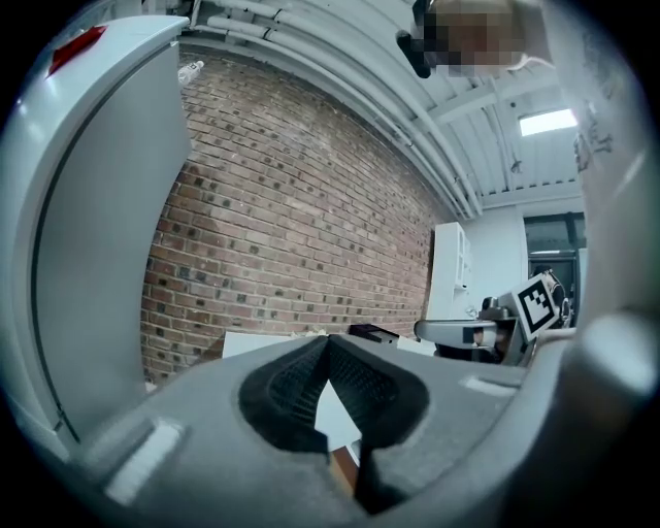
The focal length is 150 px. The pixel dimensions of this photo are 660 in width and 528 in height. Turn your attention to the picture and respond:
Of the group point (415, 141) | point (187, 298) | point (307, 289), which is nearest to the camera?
point (187, 298)

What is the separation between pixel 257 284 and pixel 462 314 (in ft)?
7.731

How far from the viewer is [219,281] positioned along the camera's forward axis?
0.618 meters

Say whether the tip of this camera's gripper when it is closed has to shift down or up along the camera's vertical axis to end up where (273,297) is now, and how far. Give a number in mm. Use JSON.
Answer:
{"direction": "down", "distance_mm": 128}

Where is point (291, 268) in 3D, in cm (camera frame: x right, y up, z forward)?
(-19.8, -3.7, 79.9)

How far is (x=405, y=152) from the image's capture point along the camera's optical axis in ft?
4.636

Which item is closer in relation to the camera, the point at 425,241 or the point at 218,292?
the point at 218,292

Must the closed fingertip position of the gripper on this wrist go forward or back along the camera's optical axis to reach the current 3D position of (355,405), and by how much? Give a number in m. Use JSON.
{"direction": "back", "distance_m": 0.041}

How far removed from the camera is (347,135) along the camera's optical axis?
100.5cm

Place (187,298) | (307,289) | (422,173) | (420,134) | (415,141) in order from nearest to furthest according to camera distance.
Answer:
(187,298), (307,289), (420,134), (415,141), (422,173)

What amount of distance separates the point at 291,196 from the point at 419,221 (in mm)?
1368

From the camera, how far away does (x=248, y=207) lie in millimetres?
682

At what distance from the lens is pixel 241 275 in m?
0.672

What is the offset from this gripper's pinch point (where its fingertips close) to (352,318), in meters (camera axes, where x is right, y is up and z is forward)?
(0.146, -0.330, 0.904)

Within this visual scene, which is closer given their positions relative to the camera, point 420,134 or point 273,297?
point 273,297

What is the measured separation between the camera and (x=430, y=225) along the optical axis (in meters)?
1.668

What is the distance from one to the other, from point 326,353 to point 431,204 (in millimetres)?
2227

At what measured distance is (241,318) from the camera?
66.6 cm

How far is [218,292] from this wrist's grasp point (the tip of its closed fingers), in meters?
0.723

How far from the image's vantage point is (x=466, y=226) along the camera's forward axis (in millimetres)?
2241

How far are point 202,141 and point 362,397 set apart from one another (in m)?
1.047

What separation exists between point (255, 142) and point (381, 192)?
96.3 centimetres

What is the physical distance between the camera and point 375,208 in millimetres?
1139

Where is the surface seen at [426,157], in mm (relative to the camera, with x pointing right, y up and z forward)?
(1066, 1149, 1368)

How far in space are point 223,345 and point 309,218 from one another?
0.798 metres

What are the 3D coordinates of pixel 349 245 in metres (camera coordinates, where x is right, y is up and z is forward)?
(0.127, 0.101, 0.997)

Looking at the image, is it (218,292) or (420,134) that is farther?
(420,134)
